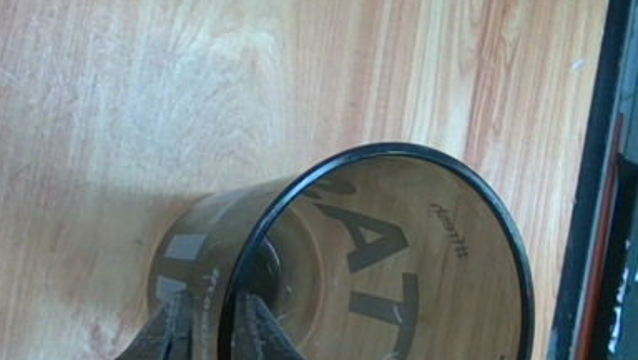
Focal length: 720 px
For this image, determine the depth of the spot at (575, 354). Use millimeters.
I'd estimate 357 millimeters.
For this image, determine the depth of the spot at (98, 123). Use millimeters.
I'd estimate 224 millimeters.
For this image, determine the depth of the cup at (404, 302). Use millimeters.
I'd estimate 216 millimeters.
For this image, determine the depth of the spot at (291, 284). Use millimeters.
I'd estimate 252 millimeters.
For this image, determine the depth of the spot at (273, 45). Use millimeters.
I'd estimate 258 millimeters.
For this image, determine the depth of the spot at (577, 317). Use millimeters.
I'd estimate 356 millimeters.
